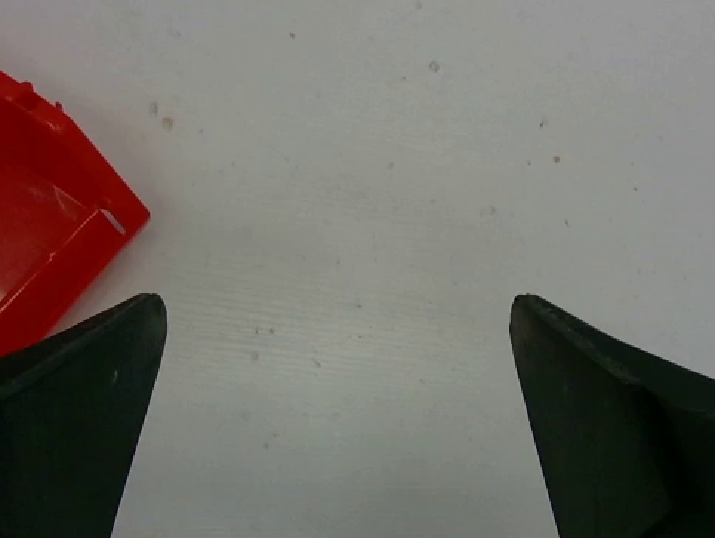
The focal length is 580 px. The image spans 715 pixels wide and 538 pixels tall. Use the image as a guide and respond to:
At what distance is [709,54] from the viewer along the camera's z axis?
494 mm

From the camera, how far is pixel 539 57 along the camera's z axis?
1.394 ft

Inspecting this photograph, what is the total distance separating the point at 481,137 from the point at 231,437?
0.818ft

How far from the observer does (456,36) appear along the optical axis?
40.3 centimetres

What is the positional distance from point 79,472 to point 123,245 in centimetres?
18.4

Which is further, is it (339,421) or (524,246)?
(524,246)

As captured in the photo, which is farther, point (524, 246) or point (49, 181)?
point (524, 246)

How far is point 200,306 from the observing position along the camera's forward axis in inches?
12.15

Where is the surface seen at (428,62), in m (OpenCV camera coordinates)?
(0.049, -0.142, 0.390)

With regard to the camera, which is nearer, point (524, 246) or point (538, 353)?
point (538, 353)

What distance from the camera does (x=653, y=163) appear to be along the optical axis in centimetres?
44.1

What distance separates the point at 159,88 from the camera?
1.066 feet

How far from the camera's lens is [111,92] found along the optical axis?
0.316 metres

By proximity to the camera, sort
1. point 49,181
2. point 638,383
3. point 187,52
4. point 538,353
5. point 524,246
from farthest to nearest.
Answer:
point 524,246
point 187,52
point 49,181
point 538,353
point 638,383

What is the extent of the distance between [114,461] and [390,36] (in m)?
0.336

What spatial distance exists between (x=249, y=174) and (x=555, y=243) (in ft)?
0.692

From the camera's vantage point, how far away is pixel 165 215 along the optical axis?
1.024 feet

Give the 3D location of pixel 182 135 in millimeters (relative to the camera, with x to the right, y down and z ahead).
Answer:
(-99, -76, 324)

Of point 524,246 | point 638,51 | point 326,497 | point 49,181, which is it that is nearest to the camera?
point 49,181

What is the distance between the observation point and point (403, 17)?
391mm

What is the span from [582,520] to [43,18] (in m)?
0.350

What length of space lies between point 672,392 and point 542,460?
0.054 meters

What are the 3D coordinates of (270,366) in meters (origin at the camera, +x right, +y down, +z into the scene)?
(-0.047, 0.052, 0.314)
